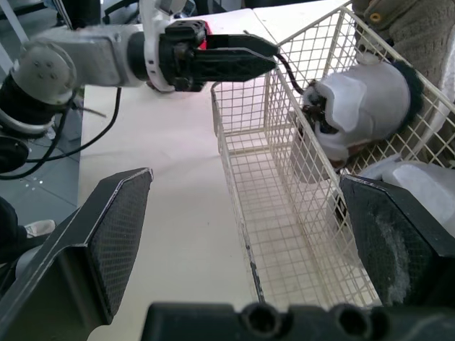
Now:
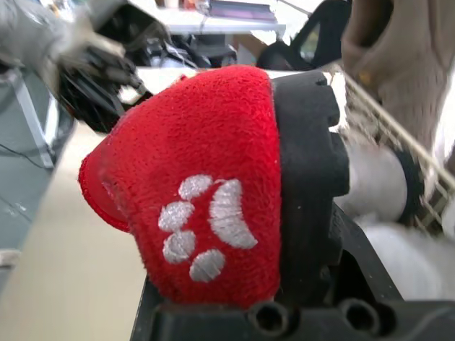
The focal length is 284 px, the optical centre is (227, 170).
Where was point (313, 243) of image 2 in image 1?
moved
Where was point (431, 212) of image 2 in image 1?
[446, 145]
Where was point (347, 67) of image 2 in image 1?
[356, 9]
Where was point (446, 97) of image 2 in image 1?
out of view
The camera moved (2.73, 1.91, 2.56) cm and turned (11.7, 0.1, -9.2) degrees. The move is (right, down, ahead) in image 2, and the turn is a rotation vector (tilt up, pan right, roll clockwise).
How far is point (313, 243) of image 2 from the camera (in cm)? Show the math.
Same point in image 1: it moved, so can't triangulate
Depth ≈ 6.7 cm
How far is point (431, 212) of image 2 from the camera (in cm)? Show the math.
Same point in image 1: (446, 145)
Lens distortion: too large to triangulate
Depth ≈ 14.0 cm
